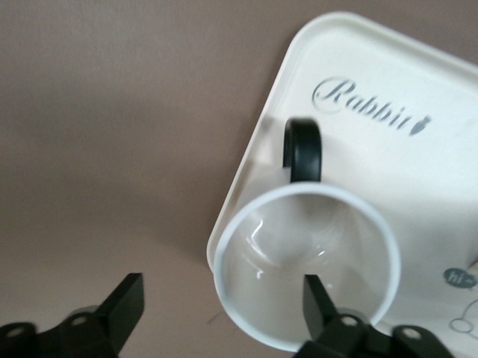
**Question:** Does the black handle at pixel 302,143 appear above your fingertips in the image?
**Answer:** Yes.

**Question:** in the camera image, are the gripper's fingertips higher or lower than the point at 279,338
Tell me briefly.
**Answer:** In the camera image, the gripper's fingertips appear higher than the point at 279,338.

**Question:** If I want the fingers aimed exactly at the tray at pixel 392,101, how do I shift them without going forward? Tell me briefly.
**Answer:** Approximately 119 mm right and 116 mm up.

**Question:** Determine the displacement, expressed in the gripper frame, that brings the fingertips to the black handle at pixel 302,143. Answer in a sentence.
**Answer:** The black handle at pixel 302,143 is 42 mm right, 83 mm up and 7 mm back.

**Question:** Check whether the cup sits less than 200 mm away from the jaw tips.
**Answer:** yes

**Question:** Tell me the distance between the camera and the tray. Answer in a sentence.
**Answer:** It's roughly 207 mm from the lens.

